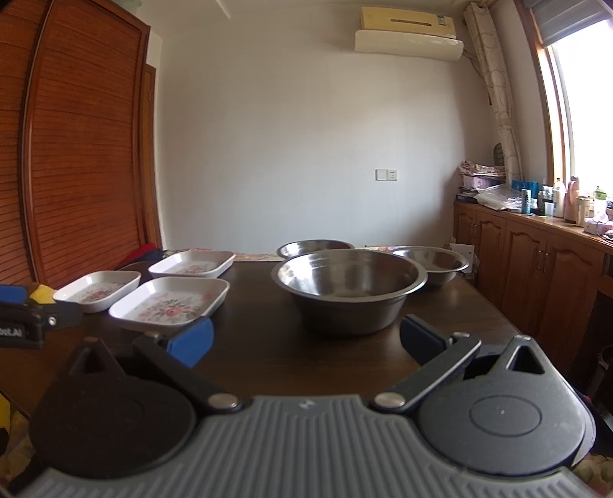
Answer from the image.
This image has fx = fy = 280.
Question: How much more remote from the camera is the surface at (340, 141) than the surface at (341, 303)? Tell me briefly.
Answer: The surface at (340, 141) is farther by 1.82 metres.

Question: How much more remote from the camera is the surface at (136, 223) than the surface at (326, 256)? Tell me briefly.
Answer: The surface at (136, 223) is farther by 0.86 metres.

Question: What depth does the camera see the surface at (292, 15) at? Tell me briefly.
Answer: Roughly 1.81 metres from the viewpoint.

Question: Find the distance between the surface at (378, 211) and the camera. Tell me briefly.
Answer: That's 2.19 metres.

